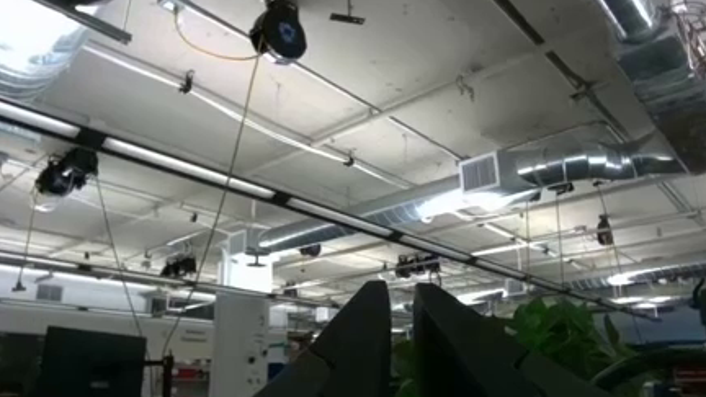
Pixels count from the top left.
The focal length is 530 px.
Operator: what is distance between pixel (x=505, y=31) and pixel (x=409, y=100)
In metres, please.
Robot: 0.73 m
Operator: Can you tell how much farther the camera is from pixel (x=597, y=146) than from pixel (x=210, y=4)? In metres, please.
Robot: 0.95 m
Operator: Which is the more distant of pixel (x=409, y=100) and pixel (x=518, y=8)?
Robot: Pixel (x=409, y=100)
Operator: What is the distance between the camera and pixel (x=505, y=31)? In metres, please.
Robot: 2.70 m
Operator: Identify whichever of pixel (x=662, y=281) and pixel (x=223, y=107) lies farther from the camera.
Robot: Pixel (x=662, y=281)
